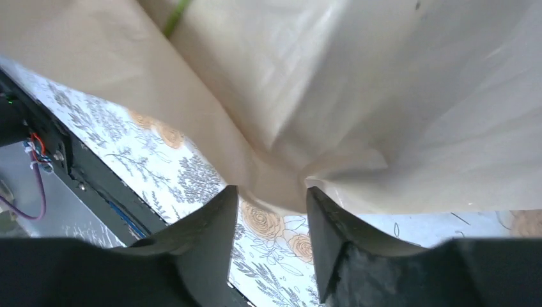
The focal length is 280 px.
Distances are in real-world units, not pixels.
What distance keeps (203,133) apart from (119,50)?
2.50 inches

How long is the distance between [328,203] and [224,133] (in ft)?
0.287

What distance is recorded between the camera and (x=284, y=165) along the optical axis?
0.598 feet

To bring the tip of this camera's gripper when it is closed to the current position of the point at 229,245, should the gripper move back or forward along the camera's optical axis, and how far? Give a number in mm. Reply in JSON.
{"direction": "back", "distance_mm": 27}

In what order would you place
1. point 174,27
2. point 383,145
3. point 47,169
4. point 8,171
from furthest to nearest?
point 8,171 → point 47,169 → point 174,27 → point 383,145

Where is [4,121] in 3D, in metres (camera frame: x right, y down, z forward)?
(-0.342, -0.045, 0.348)

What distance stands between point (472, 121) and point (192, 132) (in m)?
0.142

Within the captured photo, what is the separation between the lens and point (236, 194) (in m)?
0.144

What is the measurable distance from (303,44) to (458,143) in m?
0.090

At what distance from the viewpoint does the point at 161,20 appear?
0.621 ft

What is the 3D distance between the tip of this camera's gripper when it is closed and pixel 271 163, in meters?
0.040

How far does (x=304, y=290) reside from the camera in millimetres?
225

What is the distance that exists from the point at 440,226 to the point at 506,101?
69 mm

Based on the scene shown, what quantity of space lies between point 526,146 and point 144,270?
146mm

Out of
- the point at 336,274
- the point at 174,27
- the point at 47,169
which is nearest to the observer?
the point at 336,274

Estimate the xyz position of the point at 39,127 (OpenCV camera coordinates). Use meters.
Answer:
(-0.311, -0.039, 0.364)

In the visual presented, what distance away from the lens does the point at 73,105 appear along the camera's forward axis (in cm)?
31.0

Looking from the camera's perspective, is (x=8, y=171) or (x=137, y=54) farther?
(x=8, y=171)

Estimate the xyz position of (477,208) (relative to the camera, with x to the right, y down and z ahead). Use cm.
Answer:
(9.9, 2.5, 13.3)

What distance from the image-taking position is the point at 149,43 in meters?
0.155

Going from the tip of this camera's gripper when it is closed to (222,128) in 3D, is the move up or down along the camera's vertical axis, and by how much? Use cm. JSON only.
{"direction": "up", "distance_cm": 3.6}

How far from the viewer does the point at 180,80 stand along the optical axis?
162mm

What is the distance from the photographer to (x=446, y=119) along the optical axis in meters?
0.125

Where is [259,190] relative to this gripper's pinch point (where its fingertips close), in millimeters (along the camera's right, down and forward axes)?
(-9, 4, 38)

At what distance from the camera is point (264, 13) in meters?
0.150

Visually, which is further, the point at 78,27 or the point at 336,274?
the point at 78,27

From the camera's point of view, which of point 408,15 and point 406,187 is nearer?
point 408,15
